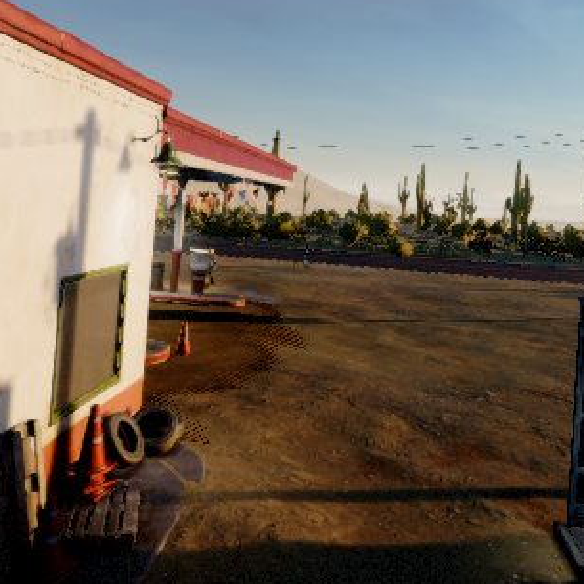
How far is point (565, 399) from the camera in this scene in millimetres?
12635

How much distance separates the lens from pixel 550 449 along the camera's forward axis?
10.1 metres

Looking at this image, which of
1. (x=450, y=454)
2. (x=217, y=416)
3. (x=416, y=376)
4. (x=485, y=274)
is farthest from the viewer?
(x=485, y=274)

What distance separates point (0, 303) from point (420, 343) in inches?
497

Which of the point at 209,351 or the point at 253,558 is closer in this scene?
the point at 253,558

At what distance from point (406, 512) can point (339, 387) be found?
454 centimetres

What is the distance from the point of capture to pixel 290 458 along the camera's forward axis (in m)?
8.95

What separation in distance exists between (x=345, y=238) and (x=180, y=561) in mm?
36570

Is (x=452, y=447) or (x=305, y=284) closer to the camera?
(x=452, y=447)

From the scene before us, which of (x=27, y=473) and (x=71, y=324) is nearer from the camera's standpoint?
(x=27, y=473)

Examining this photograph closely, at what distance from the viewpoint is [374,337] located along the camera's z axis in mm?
16875

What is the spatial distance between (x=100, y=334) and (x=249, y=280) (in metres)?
17.0

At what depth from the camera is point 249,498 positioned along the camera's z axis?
302 inches

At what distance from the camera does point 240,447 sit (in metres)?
9.19

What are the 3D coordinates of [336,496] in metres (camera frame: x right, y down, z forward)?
(0.52, 2.40, 8.00)

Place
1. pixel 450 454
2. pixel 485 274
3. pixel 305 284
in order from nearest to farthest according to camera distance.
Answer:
pixel 450 454
pixel 305 284
pixel 485 274

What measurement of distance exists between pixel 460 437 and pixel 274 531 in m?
4.39

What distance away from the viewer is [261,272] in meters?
26.7

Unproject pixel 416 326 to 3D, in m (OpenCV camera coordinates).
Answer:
(3.64, 0.87, 18.63)

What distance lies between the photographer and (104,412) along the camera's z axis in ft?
26.8

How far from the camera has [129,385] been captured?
890 centimetres

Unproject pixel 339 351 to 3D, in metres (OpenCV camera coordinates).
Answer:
(1.12, 1.30, 15.19)

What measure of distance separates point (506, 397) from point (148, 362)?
23.2 feet
